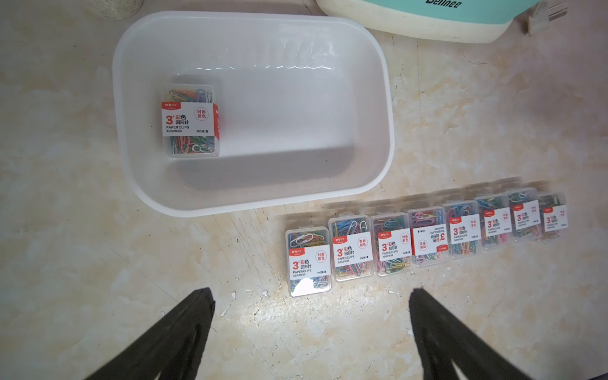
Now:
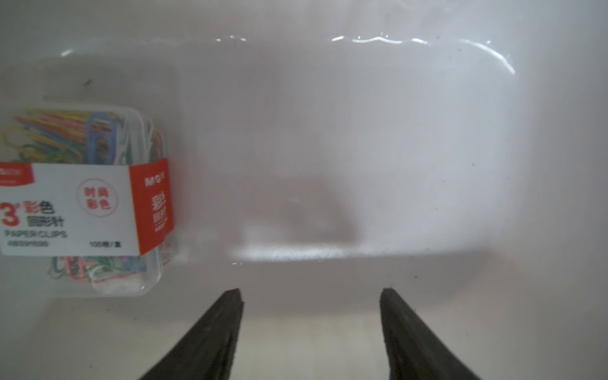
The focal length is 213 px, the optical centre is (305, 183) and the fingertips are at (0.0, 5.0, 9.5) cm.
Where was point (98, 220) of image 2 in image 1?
[201, 122]
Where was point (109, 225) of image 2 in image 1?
[204, 123]
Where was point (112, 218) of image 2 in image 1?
[206, 121]
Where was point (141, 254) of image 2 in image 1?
[214, 136]
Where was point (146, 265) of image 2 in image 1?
[214, 144]
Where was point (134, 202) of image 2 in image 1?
[213, 116]
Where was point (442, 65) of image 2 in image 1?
[318, 76]
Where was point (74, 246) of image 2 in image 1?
[191, 132]
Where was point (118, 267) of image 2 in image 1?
[203, 145]
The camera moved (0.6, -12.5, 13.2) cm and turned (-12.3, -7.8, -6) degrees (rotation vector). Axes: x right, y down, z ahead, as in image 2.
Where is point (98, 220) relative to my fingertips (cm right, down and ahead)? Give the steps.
Match in image 1: (201, 122)
Lens distortion: small
Without the rotation = (201, 122) rotated by (12.3, 7.8, 6) degrees = (237, 64)
Shift in y = 64 - 220 = -156 px
Pixels from centre = 64 - 183 = -119 px
Depth = (focal length · move down - pixels from centre · move ahead) / shift = (213 · (-12.5) - (-119) · 13.2) / (-156) = (-2662.5 - (-1570.8)) / (-156) = -1091.7 / (-156) = 7.0 cm
Right of the camera = (x - centre x) · depth / focal length = (98 - 305) · 7.0 / 213 = -6.8 cm
Down from the camera = (y - centre y) · depth / focal length = (220 - 183) · 7.0 / 213 = 1.2 cm
Offset = (right, down, depth) - fingertips = (-6.8, 1.2, 7.0) - (0.0, 5.0, 9.5) = (-6.8, -3.8, -2.5) cm
Between the fingers? no
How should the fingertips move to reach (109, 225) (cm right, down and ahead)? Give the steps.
Match in image 1: (204, 123)
Lens distortion: small, but non-square pixels can throw off triangulation
Estimated depth ≈ 7.7 cm
Right of the camera = (x - centre x) · depth / focal length = (109 - 305) · 7.7 / 213 = -7.1 cm
Down from the camera = (y - centre y) · depth / focal length = (225 - 183) · 7.7 / 213 = 1.5 cm
Offset = (right, down, depth) - fingertips = (-7.1, 1.5, 7.7) - (0.0, 5.0, 9.5) = (-7.1, -3.5, -1.8) cm
Between the fingers? no
